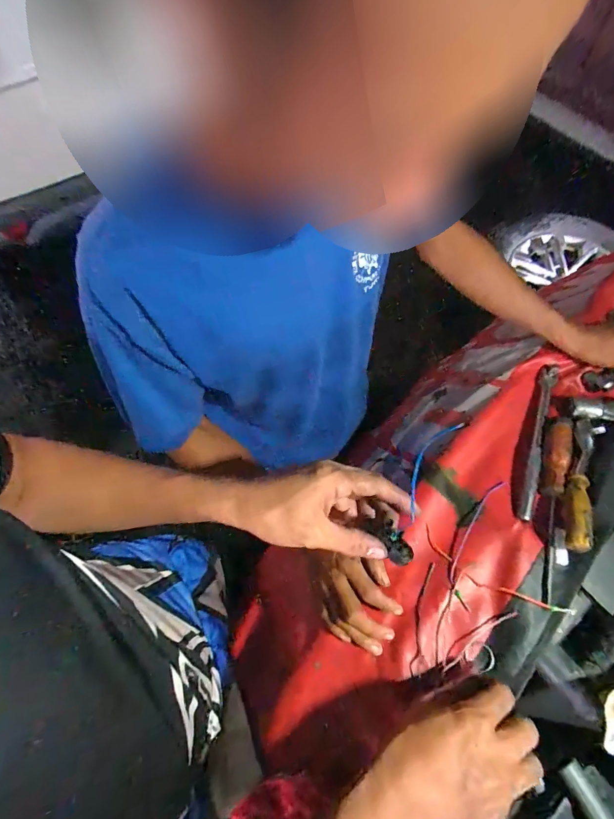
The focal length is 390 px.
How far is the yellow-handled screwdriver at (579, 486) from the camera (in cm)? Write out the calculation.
Edge pixels: (578, 420), (578, 553)
Actual size across the line of sight ≈ 14.8 cm
Apparent size = 553 − 420 = 133 px
Distance from the camera = focal length × actual size / apparent size = 390 × 14.8 / 133 = 43.4 cm
